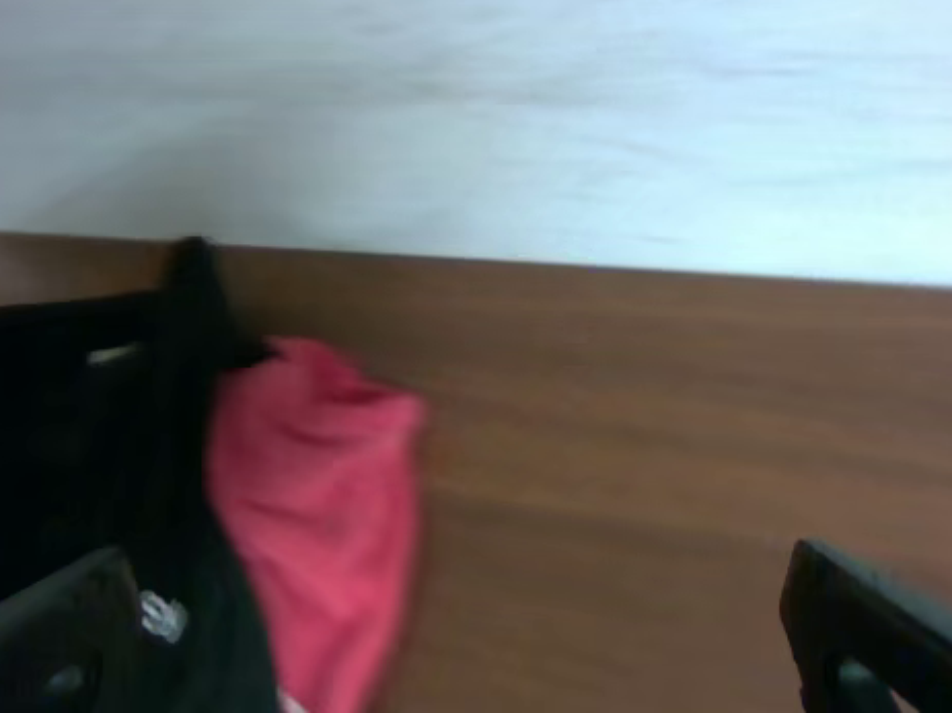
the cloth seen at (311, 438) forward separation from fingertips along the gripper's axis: 18.5 cm
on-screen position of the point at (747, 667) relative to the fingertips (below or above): Below
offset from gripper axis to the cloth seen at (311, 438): Left 7.1 cm; down 10.2 cm
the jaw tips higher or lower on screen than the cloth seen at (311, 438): Lower
